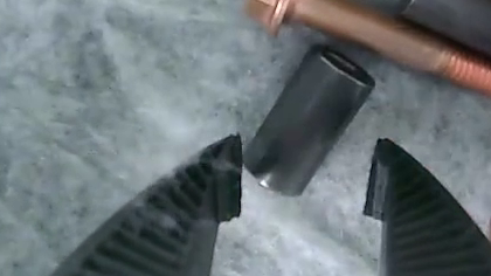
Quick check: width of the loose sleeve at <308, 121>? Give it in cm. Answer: 1.7 cm.
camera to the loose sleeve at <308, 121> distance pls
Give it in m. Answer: 0.125 m.
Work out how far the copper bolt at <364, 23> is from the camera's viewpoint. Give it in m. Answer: 0.123 m.
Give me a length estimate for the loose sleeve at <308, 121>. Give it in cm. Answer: 3.8 cm.
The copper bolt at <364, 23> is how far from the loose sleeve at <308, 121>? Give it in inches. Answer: 1.0 in.
